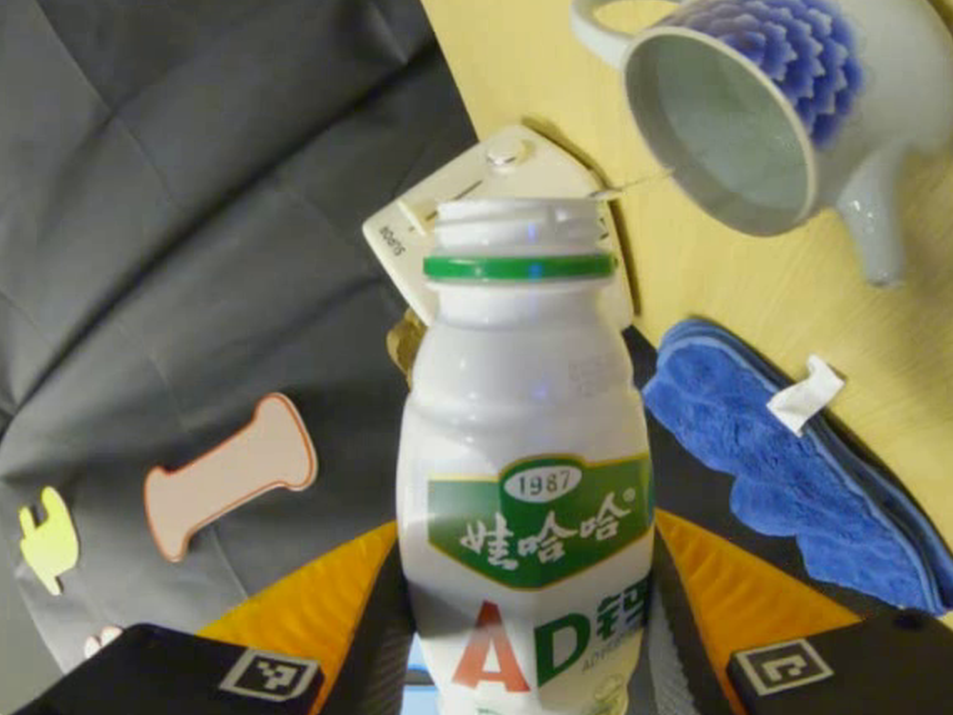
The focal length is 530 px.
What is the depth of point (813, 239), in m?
0.227
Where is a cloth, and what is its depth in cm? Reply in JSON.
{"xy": [816, 496], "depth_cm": 31.2}
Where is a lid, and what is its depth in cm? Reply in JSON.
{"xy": [504, 238], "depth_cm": 10.1}
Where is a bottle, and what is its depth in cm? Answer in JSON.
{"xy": [525, 513], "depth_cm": 9.3}
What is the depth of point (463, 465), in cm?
9.6
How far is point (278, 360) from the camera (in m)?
0.671
